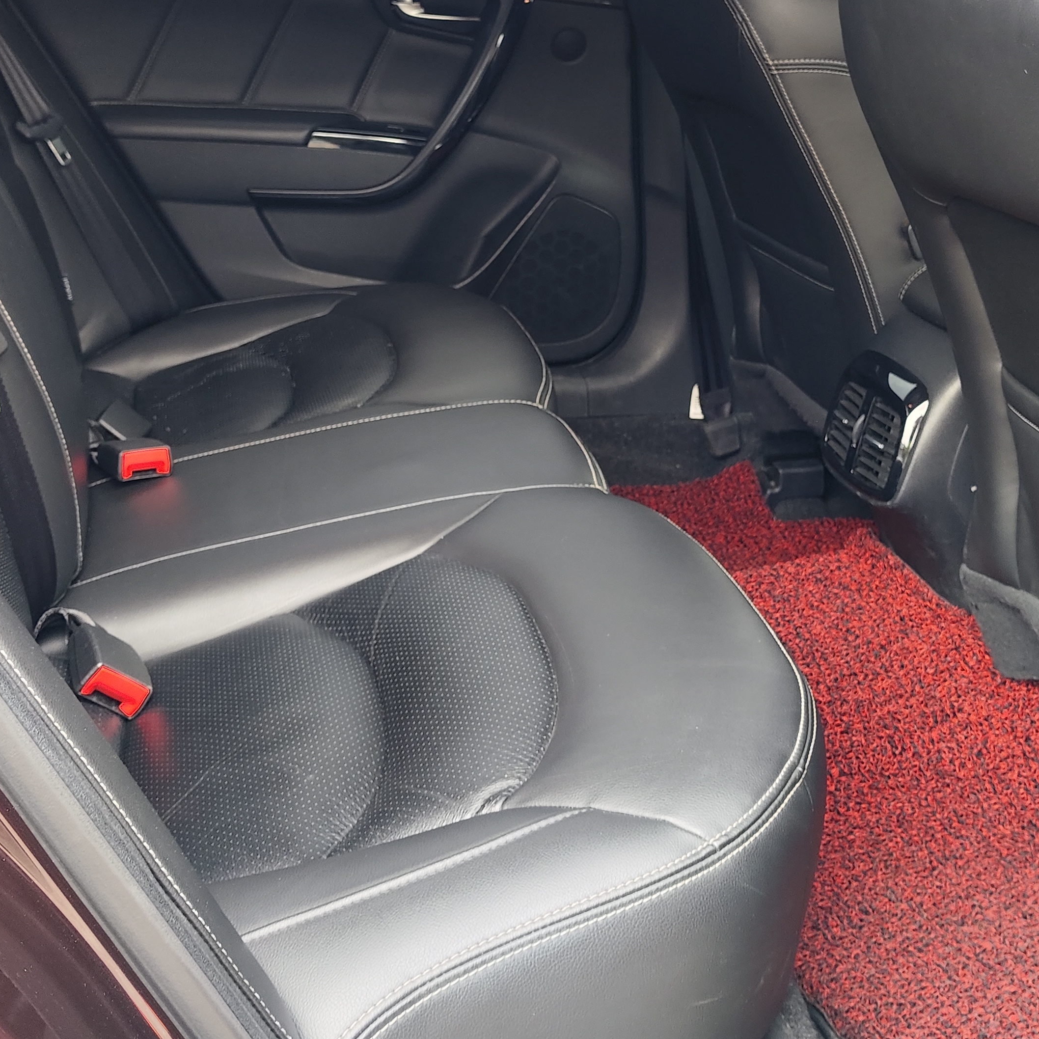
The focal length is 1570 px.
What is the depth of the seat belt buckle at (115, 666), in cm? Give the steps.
Opposite edges: (68, 648), (151, 695)
True size ~ 6.9 cm
Size in the image = sqrt((151 - 68)**2 + (695 - 648)**2) = 95 px
Depth = focal length * true size / size in the image = 1570 * 6.9 / 95 = 114.0 cm
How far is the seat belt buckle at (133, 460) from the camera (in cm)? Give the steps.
Opposite edges: (95, 462), (172, 457)
True size ~ 7.3 cm
Size in the image = sqrt((172 - 95)**2 + (462 - 457)**2) = 77 px
Depth = focal length * true size / size in the image = 1570 * 7.3 / 77 = 148.8 cm
